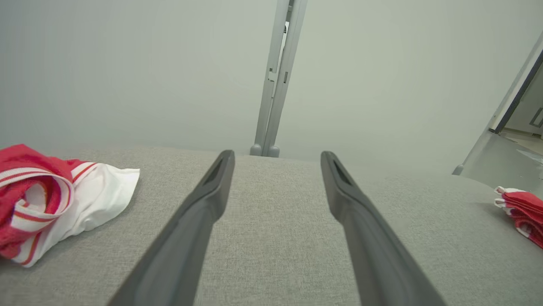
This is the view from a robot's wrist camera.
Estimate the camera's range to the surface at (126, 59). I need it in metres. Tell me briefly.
The surface at (126, 59) lies at roughly 0.550 m from the camera.
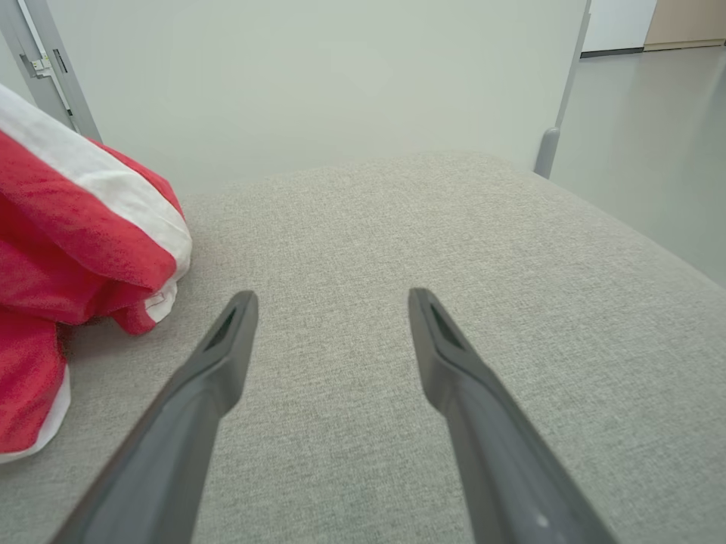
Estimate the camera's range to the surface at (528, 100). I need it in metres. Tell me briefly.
The surface at (528, 100) lies at roughly 0.857 m from the camera.
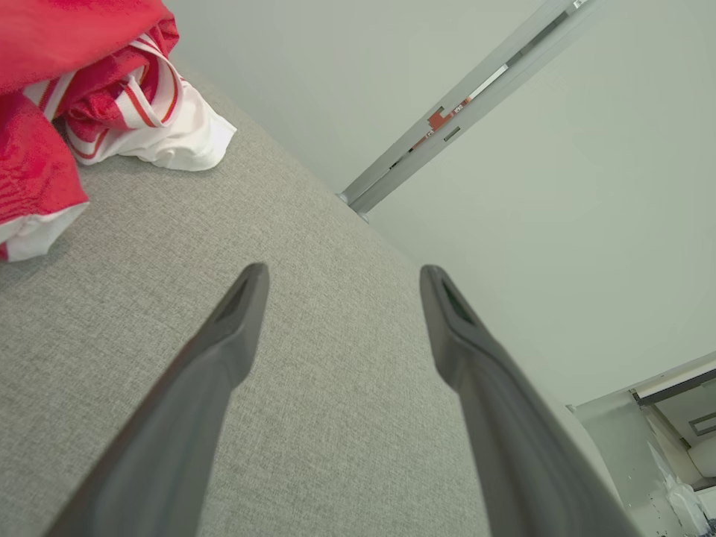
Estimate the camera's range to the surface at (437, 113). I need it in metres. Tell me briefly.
The surface at (437, 113) lies at roughly 0.675 m from the camera.
